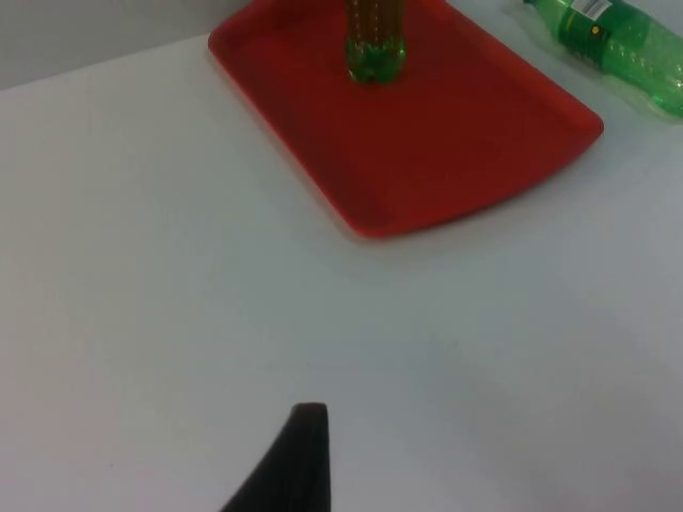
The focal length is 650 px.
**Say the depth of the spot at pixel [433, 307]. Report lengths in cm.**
The depth is 48.2 centimetres.

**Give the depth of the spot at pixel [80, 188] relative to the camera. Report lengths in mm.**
Estimated at 579 millimetres.

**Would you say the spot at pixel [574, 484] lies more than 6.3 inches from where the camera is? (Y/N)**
Y

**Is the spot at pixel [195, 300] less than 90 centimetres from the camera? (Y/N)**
Y

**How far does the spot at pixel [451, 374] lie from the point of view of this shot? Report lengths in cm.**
The spot at pixel [451, 374] sits about 44.6 centimetres away.

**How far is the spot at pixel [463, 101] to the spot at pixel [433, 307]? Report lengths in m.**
Around 0.245 metres, point to point.

